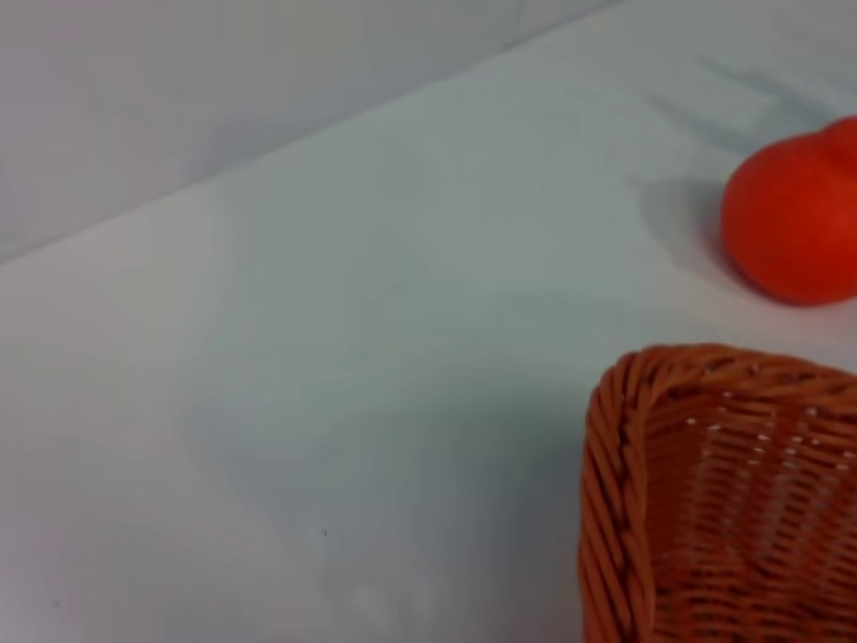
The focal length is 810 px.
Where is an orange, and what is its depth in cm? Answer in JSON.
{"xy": [797, 216], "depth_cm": 36.1}
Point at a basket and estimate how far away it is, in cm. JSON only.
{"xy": [723, 497], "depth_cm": 29.6}
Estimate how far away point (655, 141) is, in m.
0.472
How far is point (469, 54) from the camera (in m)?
0.470
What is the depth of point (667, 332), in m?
0.380
